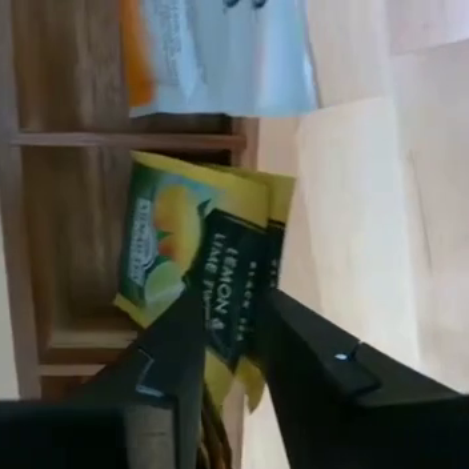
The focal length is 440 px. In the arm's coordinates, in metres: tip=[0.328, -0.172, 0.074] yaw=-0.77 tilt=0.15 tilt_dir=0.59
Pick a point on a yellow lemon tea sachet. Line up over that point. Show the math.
Yellow lemon tea sachet: at (196, 207)
Spot straight below the gripper: (235, 297)
Gap right in the picture ≈ -0.010 m
Gap up in the picture ≈ 0.022 m
Picture right, in the arm's axes = (cos(yaw), sin(yaw)) = (cos(-0.77), sin(-0.77)) = (0.718, -0.696)
Picture up, in the arm's axes = (-sin(yaw), cos(yaw)) = (0.696, 0.718)
Move = gap right × picture right + gap up × picture up = -0.010 × (0.718, -0.696) + 0.022 × (0.696, 0.718) = (0.008, 0.023) m
New position = tip + move = (0.328, -0.172) + (0.008, 0.023) = (0.336, -0.149) m
Length of the move = √(0.008² + 0.023²) = 0.024 m
Lined up before the move (within 0.02 m)? 0.024 ≥ 0.02, so no
